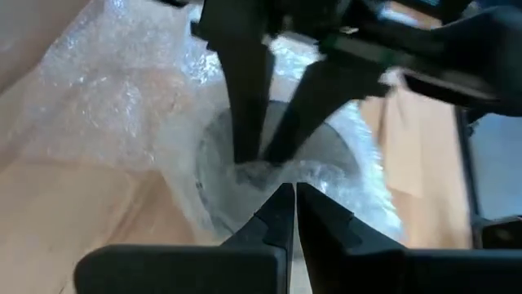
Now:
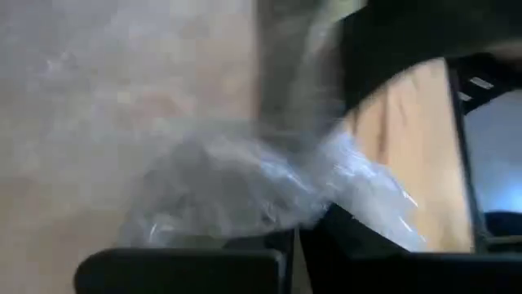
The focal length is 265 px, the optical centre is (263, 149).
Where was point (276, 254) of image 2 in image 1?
on the gripper
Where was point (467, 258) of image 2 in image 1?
on the gripper
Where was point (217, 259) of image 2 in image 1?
on the gripper
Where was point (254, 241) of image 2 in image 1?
on the gripper
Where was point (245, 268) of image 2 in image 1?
on the gripper
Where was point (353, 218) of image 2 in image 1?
on the gripper
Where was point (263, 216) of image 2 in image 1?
on the gripper
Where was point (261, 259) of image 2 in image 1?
on the gripper
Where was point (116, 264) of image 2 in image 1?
on the gripper
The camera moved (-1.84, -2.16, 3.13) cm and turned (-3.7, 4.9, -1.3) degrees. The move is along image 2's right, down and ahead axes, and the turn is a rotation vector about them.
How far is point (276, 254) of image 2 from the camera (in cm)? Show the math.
Same point in image 1: it moves with the camera, so can't triangulate
Depth by eye ≈ 3.5 cm
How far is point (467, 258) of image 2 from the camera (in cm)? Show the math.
Same point in image 1: it moves with the camera, so can't triangulate
Depth by eye ≈ 3.5 cm
